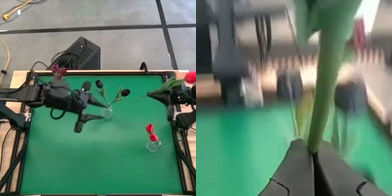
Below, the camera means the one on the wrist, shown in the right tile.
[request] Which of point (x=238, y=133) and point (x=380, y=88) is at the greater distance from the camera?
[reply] Point (x=380, y=88)
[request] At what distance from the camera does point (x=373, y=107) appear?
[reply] 0.845 meters
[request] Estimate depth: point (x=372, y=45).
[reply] 3.405 meters
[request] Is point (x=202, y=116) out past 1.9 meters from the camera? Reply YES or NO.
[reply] NO
